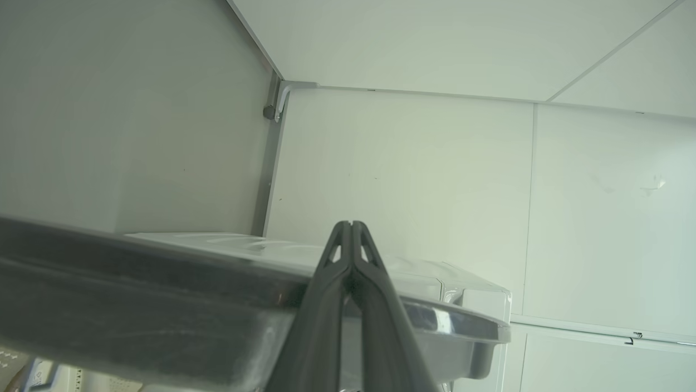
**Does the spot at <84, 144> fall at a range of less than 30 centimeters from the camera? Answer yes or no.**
no

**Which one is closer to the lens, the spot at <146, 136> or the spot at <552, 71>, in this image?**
the spot at <146, 136>

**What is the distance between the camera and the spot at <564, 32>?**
67.8 centimeters

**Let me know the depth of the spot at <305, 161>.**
114.6 centimeters

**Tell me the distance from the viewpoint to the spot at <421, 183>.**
107.3 centimeters

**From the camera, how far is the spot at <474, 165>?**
105.4 centimeters

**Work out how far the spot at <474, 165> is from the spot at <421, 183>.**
21.2 centimeters

